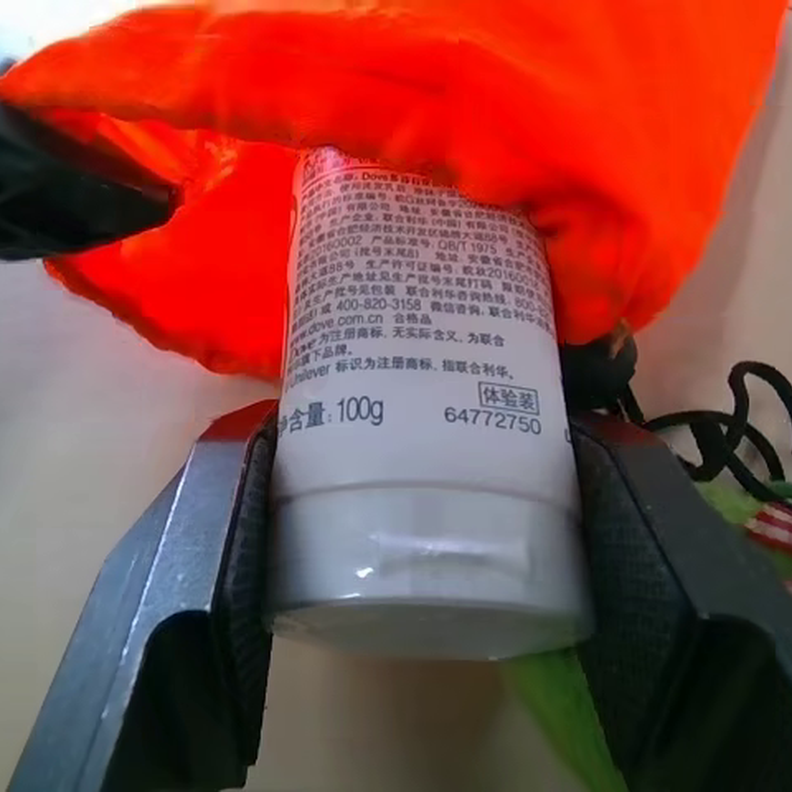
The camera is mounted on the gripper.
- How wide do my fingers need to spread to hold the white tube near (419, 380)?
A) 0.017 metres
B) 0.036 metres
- B
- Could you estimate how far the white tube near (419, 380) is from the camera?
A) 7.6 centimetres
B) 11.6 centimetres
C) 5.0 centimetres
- A
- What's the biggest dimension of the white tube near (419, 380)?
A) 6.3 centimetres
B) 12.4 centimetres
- A
